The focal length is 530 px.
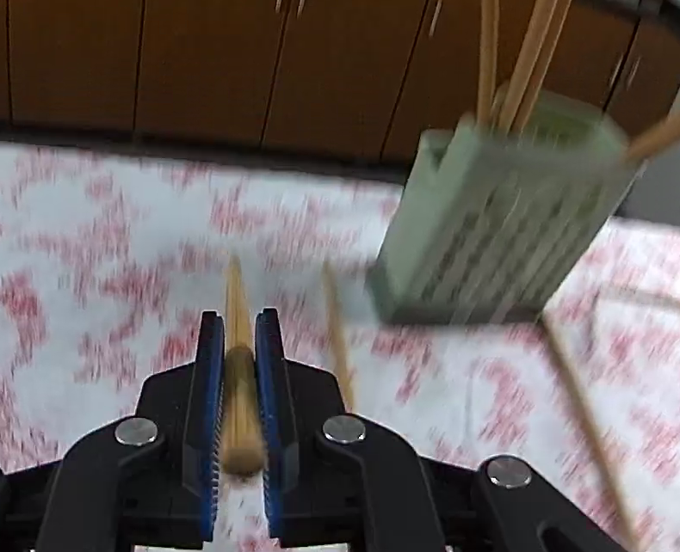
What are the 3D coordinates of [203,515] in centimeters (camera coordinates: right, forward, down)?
(-1.8, 7.0, 3.5)

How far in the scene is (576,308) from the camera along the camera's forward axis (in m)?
0.403

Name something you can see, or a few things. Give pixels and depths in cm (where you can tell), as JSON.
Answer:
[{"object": "pale green slotted utensil holder", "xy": [501, 212], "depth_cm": 27.8}, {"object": "wooden chopstick", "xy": [240, 393]}]

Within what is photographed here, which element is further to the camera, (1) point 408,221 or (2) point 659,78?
(2) point 659,78

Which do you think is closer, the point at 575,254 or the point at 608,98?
the point at 575,254

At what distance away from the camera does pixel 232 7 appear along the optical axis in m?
1.208

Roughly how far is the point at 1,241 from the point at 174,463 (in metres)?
0.278

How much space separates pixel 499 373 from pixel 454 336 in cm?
4.0

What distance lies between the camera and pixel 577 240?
0.314m

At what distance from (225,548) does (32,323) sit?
0.513 feet

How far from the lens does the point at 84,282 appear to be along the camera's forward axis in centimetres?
28.4

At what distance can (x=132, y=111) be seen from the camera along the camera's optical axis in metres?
1.358

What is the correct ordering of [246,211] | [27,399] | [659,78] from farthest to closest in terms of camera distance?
[659,78] → [246,211] → [27,399]

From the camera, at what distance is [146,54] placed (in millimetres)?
1249

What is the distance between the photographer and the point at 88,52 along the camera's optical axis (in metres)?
1.199

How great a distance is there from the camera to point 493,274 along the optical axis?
0.319m

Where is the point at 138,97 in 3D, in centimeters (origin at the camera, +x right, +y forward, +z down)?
(-55.3, 133.3, -49.0)

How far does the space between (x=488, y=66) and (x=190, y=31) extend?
1.238 m
